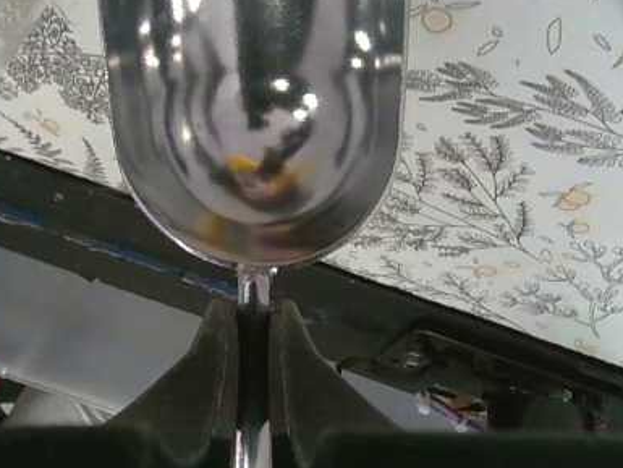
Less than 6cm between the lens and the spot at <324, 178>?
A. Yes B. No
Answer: B
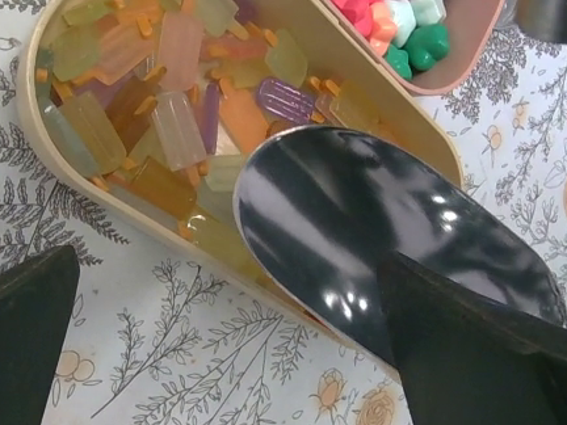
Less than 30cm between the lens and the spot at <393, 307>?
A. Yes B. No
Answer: A
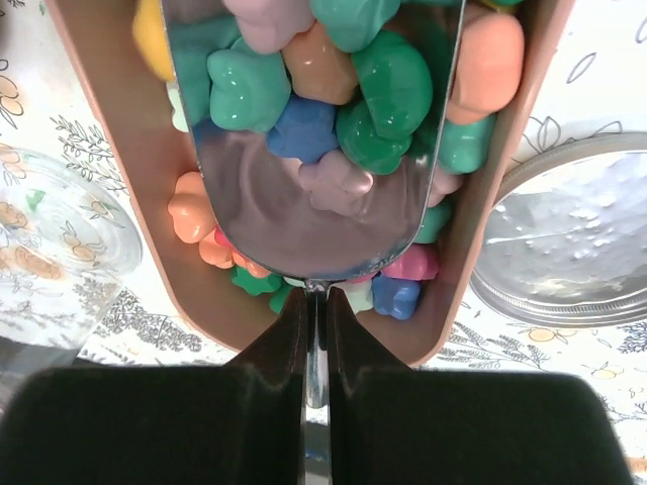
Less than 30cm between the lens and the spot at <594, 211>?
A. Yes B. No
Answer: A
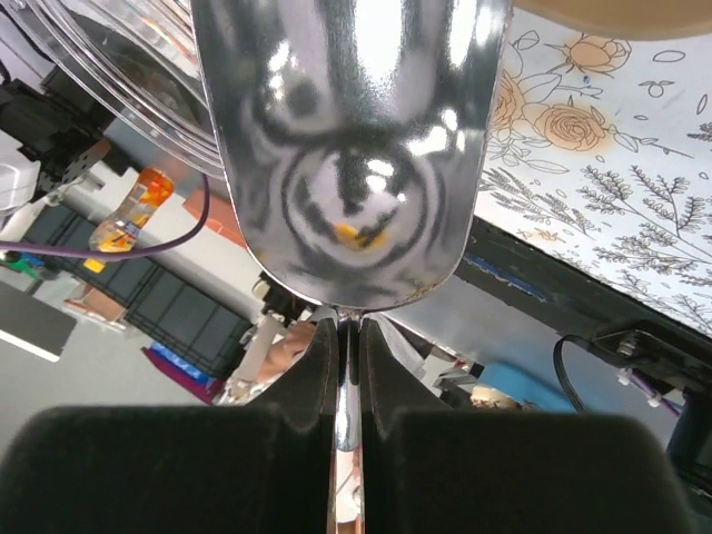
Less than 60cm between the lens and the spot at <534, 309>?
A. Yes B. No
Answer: A
